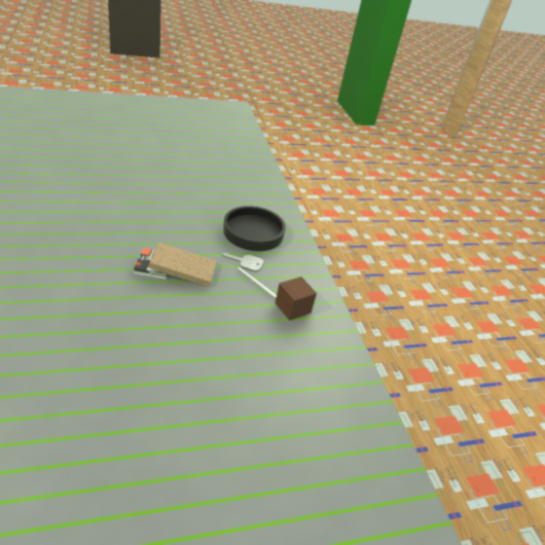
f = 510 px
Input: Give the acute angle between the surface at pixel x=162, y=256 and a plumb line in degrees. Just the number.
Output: 80
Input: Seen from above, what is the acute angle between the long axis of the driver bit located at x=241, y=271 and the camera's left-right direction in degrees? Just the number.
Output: 44
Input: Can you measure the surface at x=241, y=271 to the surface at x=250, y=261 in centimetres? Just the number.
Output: 2.5
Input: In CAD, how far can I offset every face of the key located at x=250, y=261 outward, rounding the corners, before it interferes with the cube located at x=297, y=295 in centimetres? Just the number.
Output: 5.9
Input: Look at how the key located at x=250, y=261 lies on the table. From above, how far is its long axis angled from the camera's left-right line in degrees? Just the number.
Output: 17
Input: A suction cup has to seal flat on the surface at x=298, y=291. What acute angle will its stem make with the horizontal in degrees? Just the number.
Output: 90
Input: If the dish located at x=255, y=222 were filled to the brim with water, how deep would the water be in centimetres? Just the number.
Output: 1.3
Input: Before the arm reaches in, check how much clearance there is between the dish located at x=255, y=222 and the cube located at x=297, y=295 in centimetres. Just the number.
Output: 9.3
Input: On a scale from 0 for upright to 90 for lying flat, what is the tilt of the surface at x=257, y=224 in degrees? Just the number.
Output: 90
